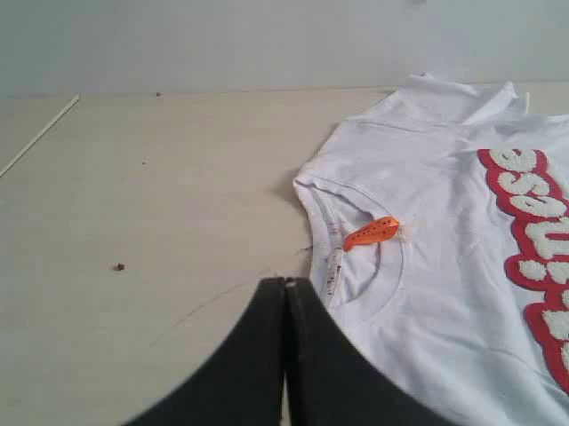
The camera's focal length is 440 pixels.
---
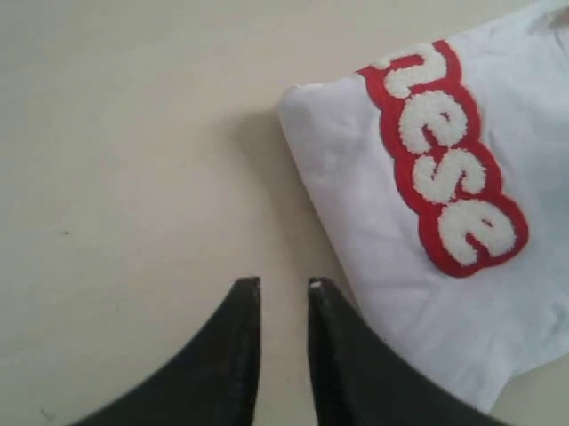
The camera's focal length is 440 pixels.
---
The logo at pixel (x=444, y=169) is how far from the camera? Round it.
11 inches.
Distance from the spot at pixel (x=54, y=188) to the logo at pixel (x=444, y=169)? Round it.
10 inches.
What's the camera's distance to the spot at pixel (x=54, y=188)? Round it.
12 inches.
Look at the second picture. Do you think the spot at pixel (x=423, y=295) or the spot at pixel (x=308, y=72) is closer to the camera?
The spot at pixel (x=423, y=295).
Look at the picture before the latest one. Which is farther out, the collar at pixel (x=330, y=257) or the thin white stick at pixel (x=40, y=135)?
The thin white stick.
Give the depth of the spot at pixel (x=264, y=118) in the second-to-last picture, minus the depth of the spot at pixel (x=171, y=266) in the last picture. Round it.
12 inches.
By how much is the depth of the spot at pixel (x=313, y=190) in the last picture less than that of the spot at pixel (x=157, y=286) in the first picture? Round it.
3 inches.
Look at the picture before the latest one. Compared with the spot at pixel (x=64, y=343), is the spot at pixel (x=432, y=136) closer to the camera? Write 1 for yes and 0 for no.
0
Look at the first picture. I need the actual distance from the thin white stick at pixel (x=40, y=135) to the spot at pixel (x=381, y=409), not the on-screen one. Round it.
25 inches.
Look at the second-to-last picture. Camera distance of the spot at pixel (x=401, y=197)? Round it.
17 inches.
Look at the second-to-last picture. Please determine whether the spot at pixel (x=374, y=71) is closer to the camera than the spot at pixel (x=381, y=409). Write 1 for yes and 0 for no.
0
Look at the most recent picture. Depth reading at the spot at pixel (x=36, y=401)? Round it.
10 inches.
